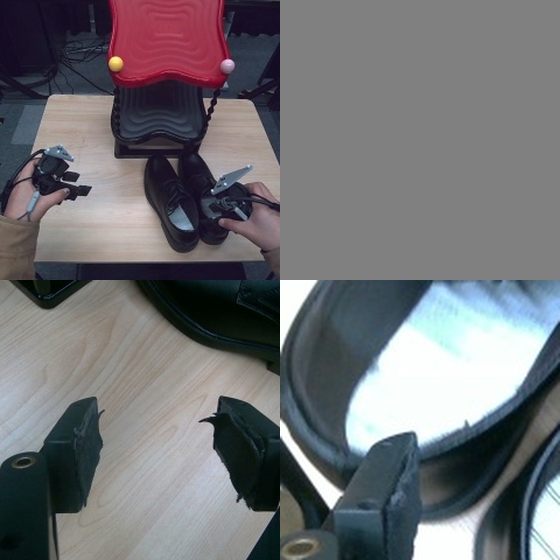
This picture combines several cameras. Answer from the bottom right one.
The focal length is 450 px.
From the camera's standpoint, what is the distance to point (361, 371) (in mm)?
225

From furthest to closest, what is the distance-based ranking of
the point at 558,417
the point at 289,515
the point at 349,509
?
the point at 289,515, the point at 558,417, the point at 349,509

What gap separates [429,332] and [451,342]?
0.013m

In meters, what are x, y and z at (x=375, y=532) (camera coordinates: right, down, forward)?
(-0.007, 0.018, 0.072)

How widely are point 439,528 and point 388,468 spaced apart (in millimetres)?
130

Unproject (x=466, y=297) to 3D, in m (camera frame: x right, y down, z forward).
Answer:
(0.024, -0.061, 0.223)

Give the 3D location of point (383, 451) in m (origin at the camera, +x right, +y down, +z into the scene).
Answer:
(-0.007, 0.007, 0.093)

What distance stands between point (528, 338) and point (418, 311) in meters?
0.056

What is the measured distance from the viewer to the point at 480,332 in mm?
219

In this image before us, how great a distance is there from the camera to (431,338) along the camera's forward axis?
0.224 metres

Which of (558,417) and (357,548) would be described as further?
(558,417)

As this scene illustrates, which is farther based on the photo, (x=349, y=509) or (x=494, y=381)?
(x=494, y=381)

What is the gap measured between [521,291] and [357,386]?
0.093 meters

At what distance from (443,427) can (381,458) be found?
0.127 meters

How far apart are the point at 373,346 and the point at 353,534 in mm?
160

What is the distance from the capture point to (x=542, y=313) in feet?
0.697

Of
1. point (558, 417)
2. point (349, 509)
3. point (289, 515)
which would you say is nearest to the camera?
point (349, 509)

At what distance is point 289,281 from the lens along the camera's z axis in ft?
0.819

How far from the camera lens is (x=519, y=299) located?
0.216 m

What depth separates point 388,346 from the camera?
22.9cm

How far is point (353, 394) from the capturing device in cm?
22.7

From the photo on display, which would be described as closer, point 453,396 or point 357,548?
point 357,548

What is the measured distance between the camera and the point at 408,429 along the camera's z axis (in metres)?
0.219
